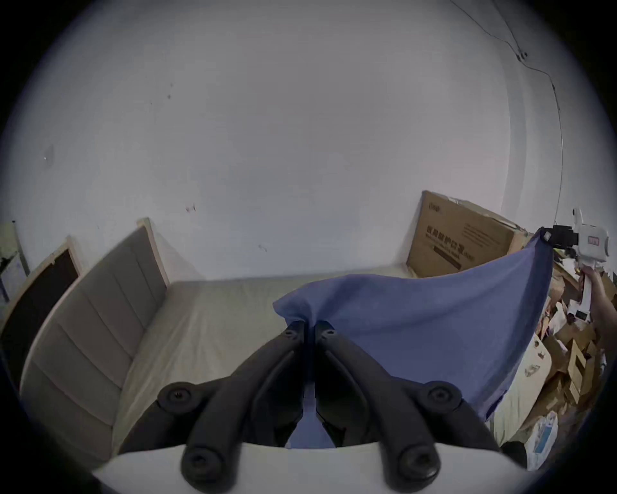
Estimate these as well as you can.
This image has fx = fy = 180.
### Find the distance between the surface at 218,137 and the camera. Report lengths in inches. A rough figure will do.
That's 25 inches.

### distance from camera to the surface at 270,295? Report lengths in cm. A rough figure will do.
It's 84 centimeters away.

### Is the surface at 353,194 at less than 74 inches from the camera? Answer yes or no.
Yes.

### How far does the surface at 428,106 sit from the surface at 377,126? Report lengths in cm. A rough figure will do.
41 centimeters

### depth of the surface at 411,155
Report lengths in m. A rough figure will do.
Its depth is about 0.82 meters.

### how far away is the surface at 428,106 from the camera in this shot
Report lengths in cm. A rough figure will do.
69 centimeters.

